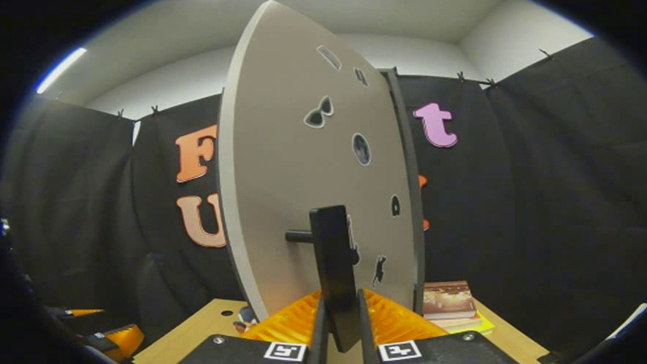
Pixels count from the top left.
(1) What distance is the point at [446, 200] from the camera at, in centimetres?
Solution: Around 80.0 cm
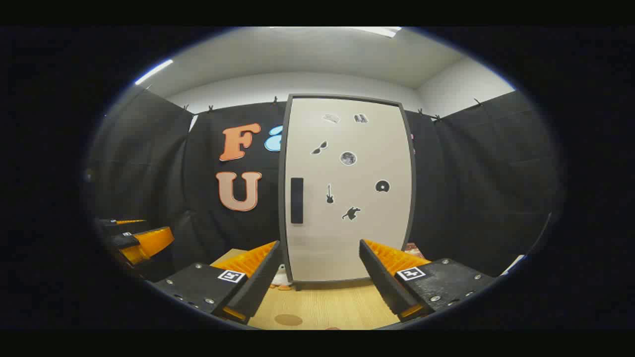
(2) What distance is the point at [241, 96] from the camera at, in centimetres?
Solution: Around 92.5 cm
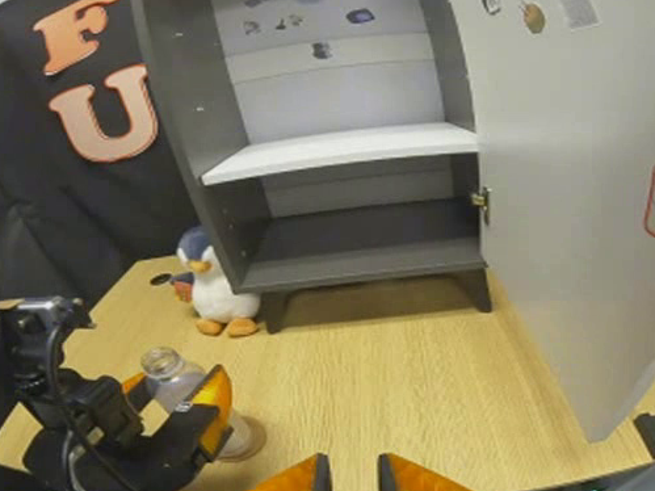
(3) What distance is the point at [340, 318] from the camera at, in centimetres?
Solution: Around 68.3 cm
